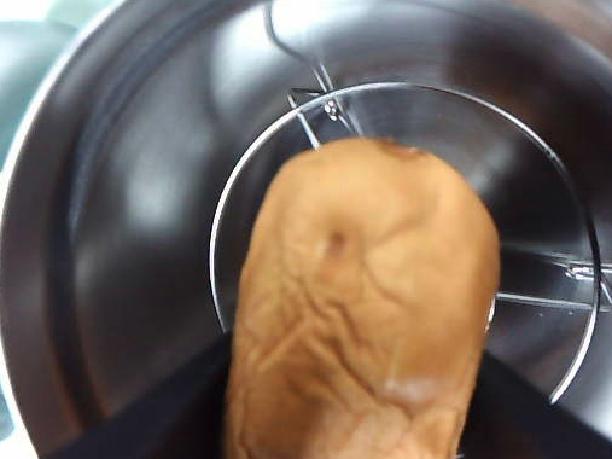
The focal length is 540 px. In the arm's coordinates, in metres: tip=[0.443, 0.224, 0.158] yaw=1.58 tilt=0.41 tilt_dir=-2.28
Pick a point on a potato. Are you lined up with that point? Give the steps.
Potato: pixel (360, 327)
Where the gripper would land: (343, 348)
Offset right in the picture: about 0.014 m
Offset up in the picture: about 0.018 m
Picture right, in the arm's axes = (cos(yaw), sin(yaw)) = (cos(1.58), sin(1.58)) = (-0.009, 1.000)
Picture up, in the arm's axes = (-sin(yaw), cos(yaw)) = (-1.000, -0.009)
Move = offset right * picture right + offset up * picture up = 0.014 * (-0.009, 1.000) + 0.018 * (-1.000, -0.009) = (-0.018, 0.014) m
New position = tip + move = (0.443, 0.224) + (-0.018, 0.014) = (0.425, 0.238) m
Distance to move = sqrt((-0.018)^2 + 0.014^2) = 0.023 m
Lined up (within 0.02 m)? 0.023 >= 0.02, so no
